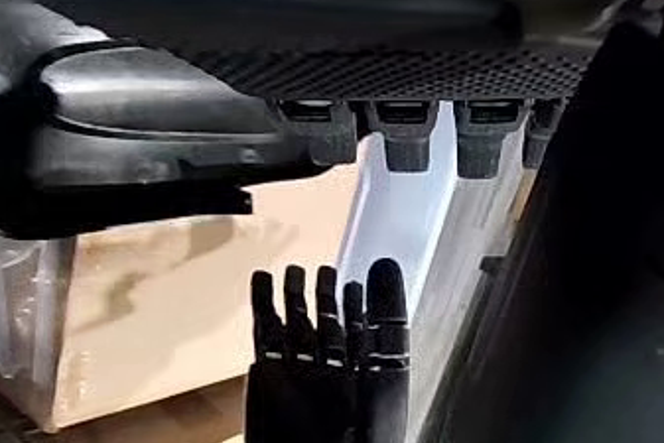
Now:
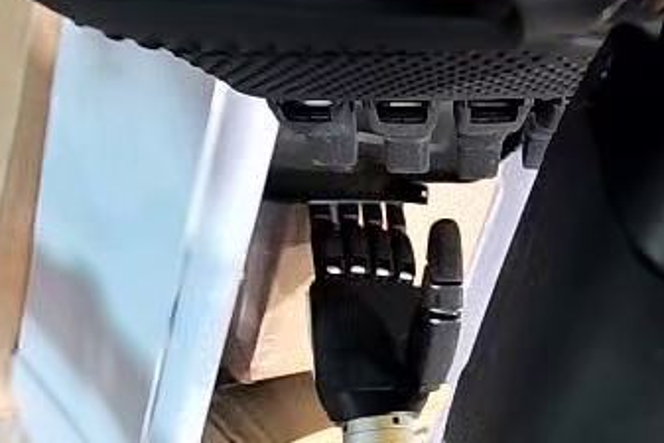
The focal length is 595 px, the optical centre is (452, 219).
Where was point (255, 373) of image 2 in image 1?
[59, 417]
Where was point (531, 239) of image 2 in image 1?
on the gripper
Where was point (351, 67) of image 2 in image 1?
on the gripper
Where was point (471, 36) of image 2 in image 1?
on the gripper
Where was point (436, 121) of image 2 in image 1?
on the gripper
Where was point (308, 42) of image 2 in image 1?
on the gripper
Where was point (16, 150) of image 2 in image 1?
out of view
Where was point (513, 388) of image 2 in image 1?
on the gripper
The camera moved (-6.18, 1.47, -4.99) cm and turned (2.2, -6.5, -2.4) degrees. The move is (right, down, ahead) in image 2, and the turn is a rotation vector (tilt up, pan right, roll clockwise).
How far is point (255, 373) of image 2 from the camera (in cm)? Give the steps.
Match in image 1: (59, 417)
Lens distortion: small
Without the rotation = (59, 417) rotated by (-2.2, 6.5, 2.4) degrees = (138, 414)
Parallax in x = 138 - 255 = -117 px
Pixels from centre = 138 - 452 = -314 px
Depth = (focal length * move right - pixels from centre * move ahead) / parallax = (595 * (-6.18) - (-314) * (-4.99)) / (-117) = (-3677.1 - 1566.86) / (-117) = -5243.96 / (-117) = 44.8 cm
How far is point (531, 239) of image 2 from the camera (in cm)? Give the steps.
Match in image 1: it moves with the camera, so can't triangulate
Estimated depth ≈ 6.6 cm
